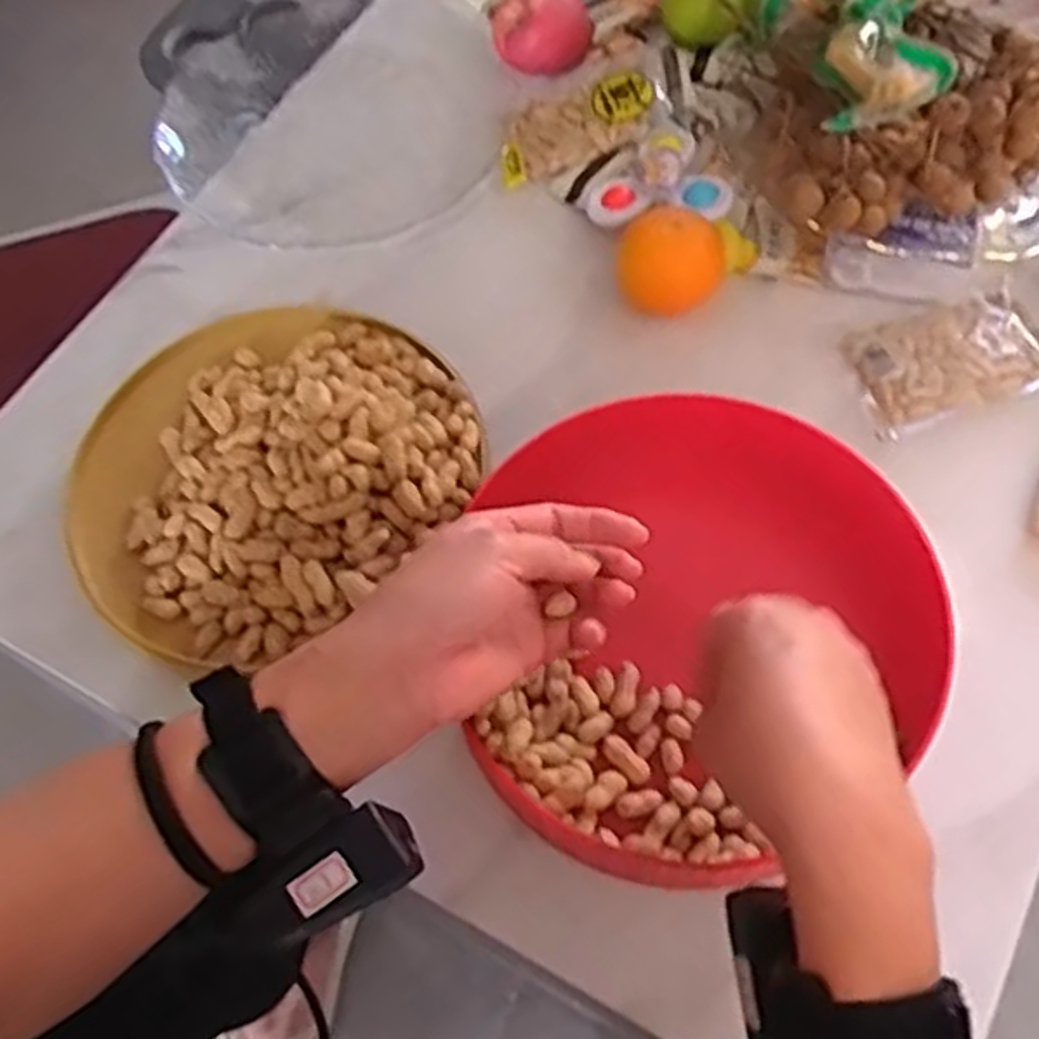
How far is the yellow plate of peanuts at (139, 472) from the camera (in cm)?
58.0
